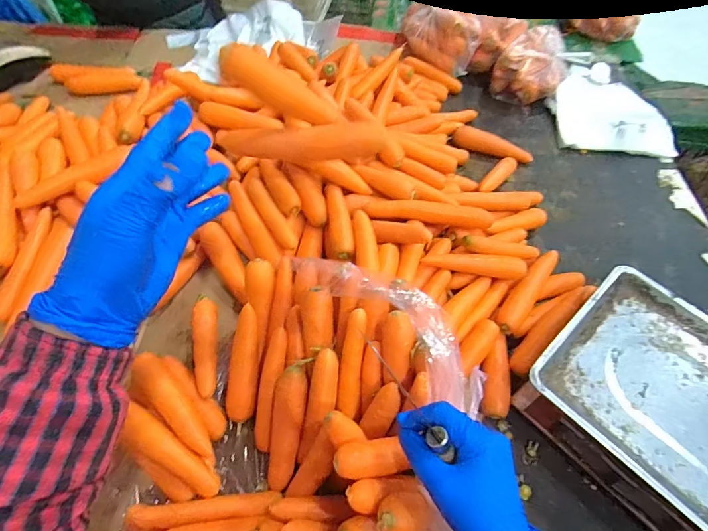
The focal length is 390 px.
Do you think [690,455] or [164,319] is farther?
[164,319]

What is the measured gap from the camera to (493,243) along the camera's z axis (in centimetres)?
59.0

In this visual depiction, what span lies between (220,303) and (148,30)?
2.884ft

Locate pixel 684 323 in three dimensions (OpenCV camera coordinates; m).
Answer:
(0.425, 0.075, 0.499)

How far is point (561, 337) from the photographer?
0.485 metres

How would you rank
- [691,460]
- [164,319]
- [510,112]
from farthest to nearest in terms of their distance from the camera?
[510,112]
[164,319]
[691,460]

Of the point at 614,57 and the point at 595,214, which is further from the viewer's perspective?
the point at 614,57

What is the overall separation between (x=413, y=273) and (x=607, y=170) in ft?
1.674

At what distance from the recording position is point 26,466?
0.681 feet

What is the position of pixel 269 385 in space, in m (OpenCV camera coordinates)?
(-0.103, 0.147, 0.472)

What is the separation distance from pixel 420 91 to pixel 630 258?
0.528 meters

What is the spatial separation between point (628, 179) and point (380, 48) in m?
0.645

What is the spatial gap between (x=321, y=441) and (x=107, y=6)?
1.152m

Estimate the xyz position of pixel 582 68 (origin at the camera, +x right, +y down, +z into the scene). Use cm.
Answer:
(54.1, -46.6, 91.9)

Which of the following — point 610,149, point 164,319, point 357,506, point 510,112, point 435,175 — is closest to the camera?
point 357,506

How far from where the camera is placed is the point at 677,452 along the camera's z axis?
0.427 m

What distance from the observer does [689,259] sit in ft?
2.185

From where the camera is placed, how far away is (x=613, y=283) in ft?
1.706

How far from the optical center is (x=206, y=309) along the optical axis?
22.27 inches

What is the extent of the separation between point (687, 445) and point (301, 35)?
3.500 feet

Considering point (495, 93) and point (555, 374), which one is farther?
point (495, 93)

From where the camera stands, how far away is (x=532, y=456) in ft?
1.637

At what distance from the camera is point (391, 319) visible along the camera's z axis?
0.411m
